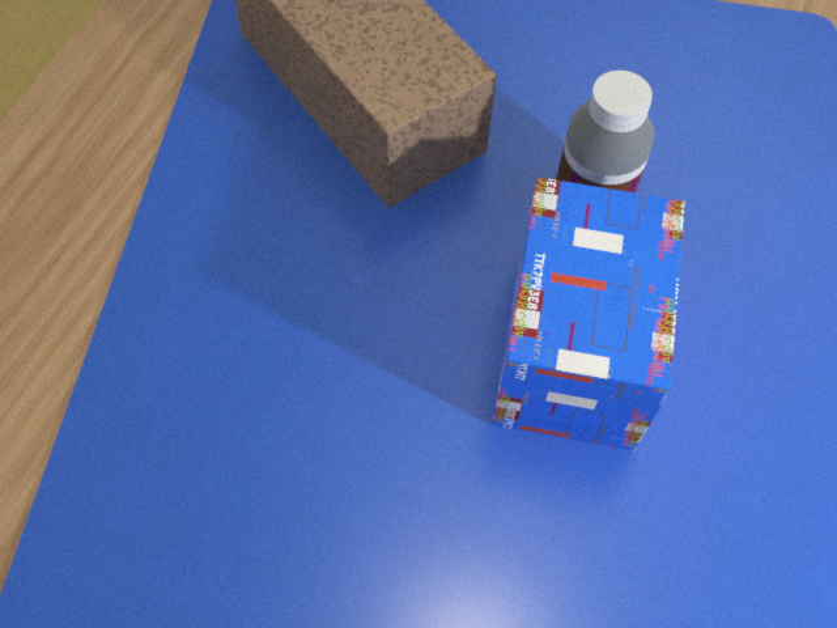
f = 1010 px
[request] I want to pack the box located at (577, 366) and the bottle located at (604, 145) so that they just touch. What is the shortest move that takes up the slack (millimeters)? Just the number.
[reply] 23
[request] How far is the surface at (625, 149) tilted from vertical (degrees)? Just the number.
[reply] 27
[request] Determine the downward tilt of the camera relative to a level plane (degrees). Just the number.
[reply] 61
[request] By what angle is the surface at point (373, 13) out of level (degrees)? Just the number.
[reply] 0
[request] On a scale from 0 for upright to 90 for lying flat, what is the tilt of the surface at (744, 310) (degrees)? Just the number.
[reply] 90
